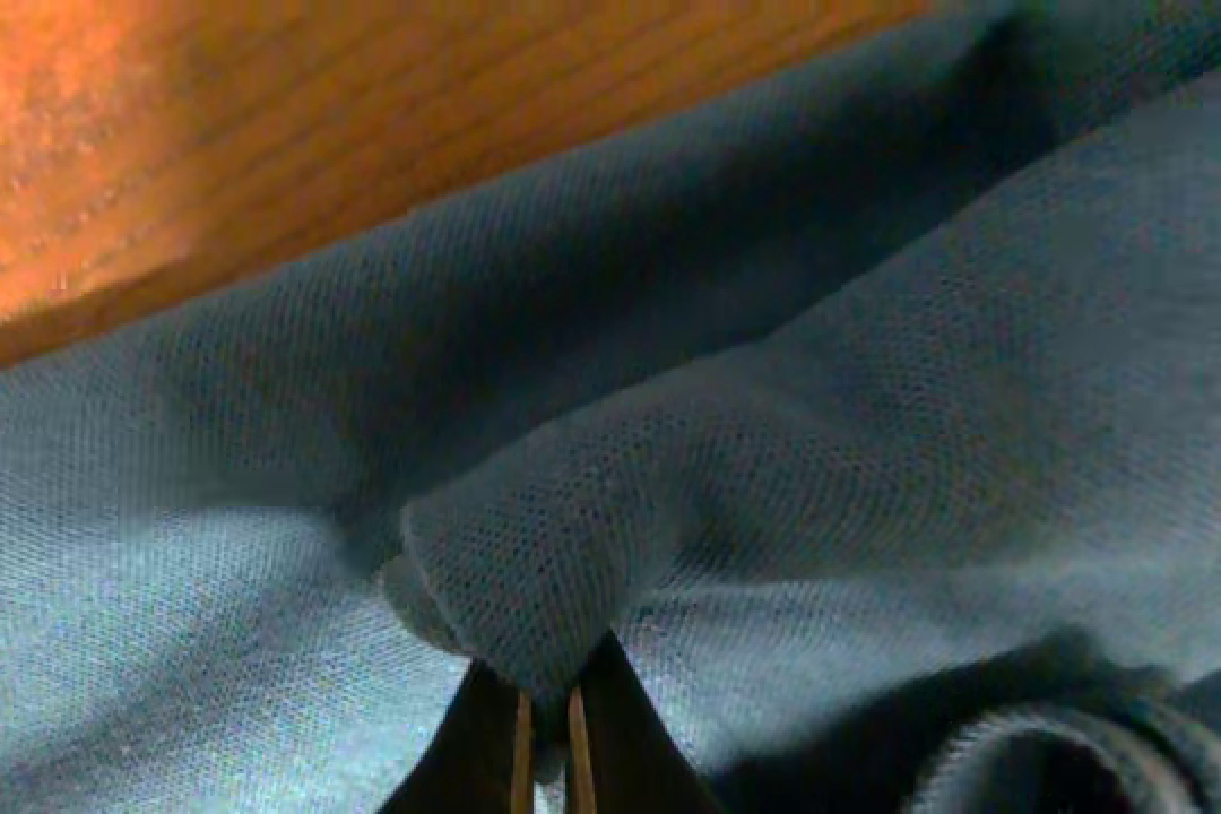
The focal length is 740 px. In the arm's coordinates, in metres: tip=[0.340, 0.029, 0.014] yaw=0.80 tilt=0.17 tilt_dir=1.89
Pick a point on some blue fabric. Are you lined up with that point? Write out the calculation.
Blue fabric: at (785, 392)
Going straight down, the gripper lands at: (536, 608)
Error right in the picture ≈ 0.032 m
Error up in the picture ≈ 0.036 m
Picture right, in the arm's axes = (cos(yaw), sin(yaw)) = (cos(0.80), sin(0.80)) = (0.697, 0.717)
Picture up, in the arm's axes = (-sin(yaw), cos(yaw)) = (-0.717, 0.697)
Move = error right × picture right + error up × picture up = 0.032 × (0.697, 0.717) + 0.036 × (-0.717, 0.697) = (-0.004, 0.048) m
New position = tip + move = (0.340, 0.029) + (-0.004, 0.048) = (0.336, 0.077) m
Length of the move = √((-0.004)² + 0.048²) = 0.048 m
Lined up (within 0.02 m)? 0.048 ≥ 0.02, so no
